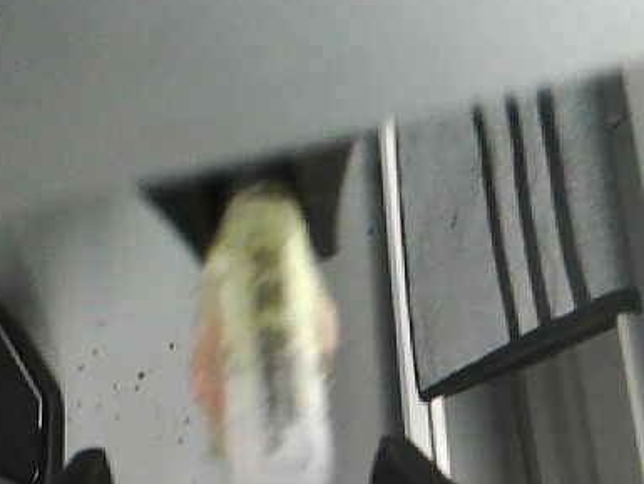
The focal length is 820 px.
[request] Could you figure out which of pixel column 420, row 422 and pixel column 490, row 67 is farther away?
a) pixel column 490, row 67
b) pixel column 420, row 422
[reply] b) pixel column 420, row 422
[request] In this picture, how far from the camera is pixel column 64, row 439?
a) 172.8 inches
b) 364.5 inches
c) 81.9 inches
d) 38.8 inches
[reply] d) 38.8 inches
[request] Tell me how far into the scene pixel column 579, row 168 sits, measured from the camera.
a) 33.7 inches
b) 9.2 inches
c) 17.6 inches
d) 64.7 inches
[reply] c) 17.6 inches
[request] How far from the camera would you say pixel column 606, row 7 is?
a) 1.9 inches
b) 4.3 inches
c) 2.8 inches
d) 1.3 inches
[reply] c) 2.8 inches
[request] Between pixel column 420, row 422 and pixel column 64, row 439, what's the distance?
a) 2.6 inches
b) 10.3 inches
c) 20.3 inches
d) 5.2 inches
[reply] c) 20.3 inches
